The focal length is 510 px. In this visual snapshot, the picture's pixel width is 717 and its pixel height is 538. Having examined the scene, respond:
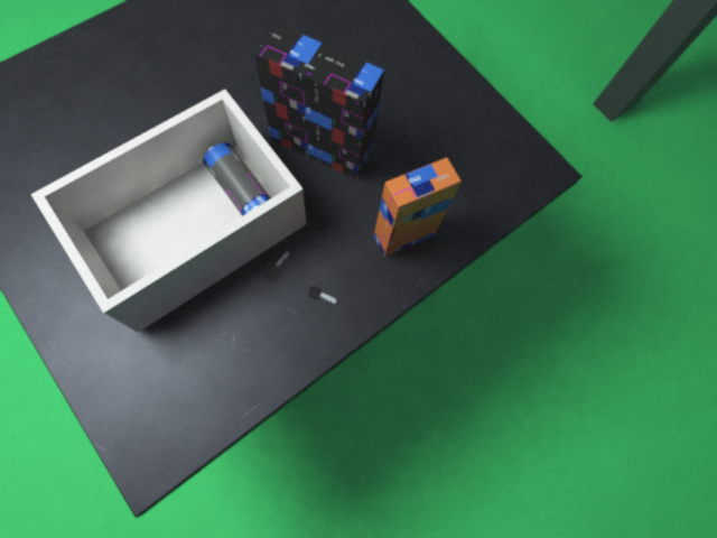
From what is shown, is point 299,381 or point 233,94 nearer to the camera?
point 299,381

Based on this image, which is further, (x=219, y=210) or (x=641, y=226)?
(x=641, y=226)

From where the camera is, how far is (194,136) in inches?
30.45

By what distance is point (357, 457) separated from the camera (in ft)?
4.42

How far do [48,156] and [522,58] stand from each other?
156.9 centimetres

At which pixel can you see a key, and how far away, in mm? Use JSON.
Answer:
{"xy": [273, 269], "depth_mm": 787}

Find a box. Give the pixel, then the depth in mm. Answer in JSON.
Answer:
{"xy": [319, 99], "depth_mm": 697}

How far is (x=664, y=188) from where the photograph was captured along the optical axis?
1669mm

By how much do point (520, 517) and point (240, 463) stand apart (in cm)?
74.1

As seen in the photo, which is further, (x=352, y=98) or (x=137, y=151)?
(x=137, y=151)

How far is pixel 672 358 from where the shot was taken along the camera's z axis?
148.4cm

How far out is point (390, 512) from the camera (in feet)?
4.30

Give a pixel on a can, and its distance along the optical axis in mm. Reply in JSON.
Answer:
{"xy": [234, 177], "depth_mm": 776}

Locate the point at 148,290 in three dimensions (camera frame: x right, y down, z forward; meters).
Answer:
(-0.273, 0.028, 0.662)

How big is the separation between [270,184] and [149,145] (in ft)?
0.60

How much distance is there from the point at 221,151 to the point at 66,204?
0.755ft

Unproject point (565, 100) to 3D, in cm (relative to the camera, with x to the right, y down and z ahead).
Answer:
(71.5, -58.3, 176.2)

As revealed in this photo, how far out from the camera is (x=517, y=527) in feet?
4.31

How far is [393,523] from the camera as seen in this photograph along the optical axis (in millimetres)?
1301

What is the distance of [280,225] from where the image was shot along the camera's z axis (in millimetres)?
760
